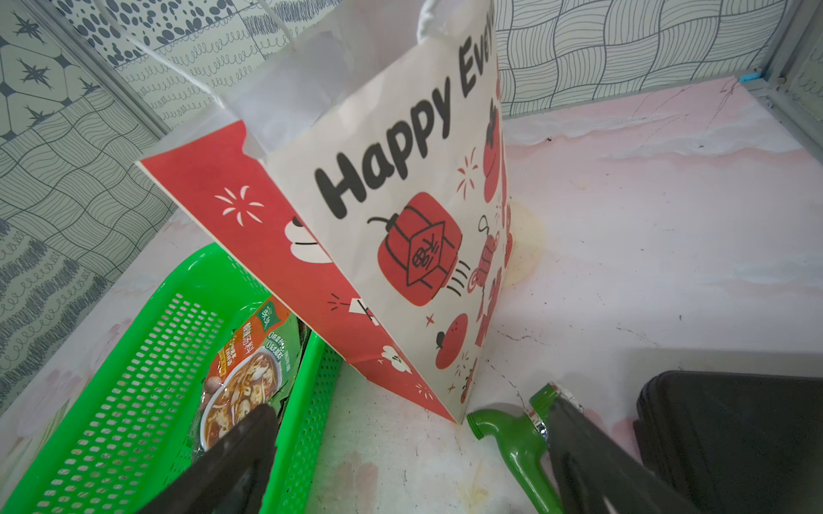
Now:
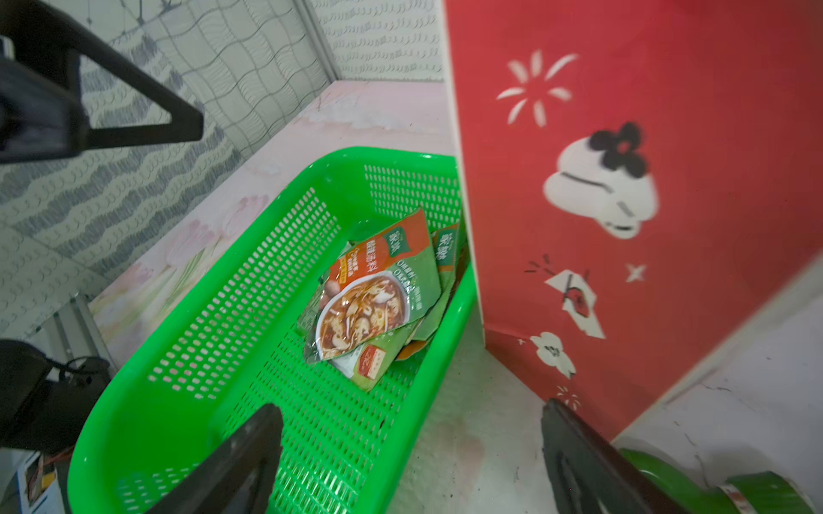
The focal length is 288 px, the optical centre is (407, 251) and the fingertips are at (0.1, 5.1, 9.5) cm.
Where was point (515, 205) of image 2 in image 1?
[289, 270]
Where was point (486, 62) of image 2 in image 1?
[201, 198]
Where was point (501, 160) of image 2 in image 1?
[256, 247]
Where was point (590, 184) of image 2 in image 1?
[313, 244]
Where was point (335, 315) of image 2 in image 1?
[219, 409]
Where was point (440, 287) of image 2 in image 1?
[300, 343]
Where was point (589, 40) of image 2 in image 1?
[247, 177]
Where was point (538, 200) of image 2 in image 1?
[297, 262]
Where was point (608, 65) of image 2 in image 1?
[266, 186]
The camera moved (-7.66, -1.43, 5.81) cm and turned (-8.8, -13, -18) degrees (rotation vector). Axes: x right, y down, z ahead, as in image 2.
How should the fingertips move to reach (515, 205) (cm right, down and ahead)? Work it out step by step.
Same point in image 1: (289, 270)
Lens distortion: small
Corrected for the turn = (289, 270) rotated by (8.8, 13, 18) degrees = (365, 201)
Parallax in x = 365 - 515 = -150 px
Pixels from centre = 365 - 407 = -42 px
Depth = (focal length * move right - pixels from centre * move ahead) / parallax = (288 * (-7.66) - (-42) * 5.81) / (-150) = (-2206.08 - (-244.02)) / (-150) = -1962.06 / (-150) = 13.1 cm
Right of the camera ~ 4.9 cm
Down from the camera ~ -1.9 cm
From the fingertips = (right, down, depth) - fingertips = (4.9, -1.9, 13.1) - (0.1, 5.1, 9.5) = (4.8, -7.0, 3.6) cm
Between the fingers? no
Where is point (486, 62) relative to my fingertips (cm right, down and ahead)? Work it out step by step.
Same point in image 1: (201, 198)
Lens distortion: small
Corrected for the turn = (201, 198) rotated by (8.8, 13, 18) degrees = (309, 112)
Parallax in x = 309 - 486 = -177 px
Pixels from centre = 309 - 407 = -98 px
Depth = (focal length * move right - pixels from centre * move ahead) / parallax = (288 * (-7.66) - (-98) * 5.81) / (-177) = (-2206.08 - (-569.38)) / (-177) = -1636.7 / (-177) = 9.2 cm
Right of the camera ~ 2.5 cm
Down from the camera ~ -5.7 cm
From the fingertips = (right, down, depth) - fingertips = (2.5, -5.7, 9.2) - (0.1, 5.1, 9.5) = (2.4, -10.8, -0.3) cm
Between the fingers? no
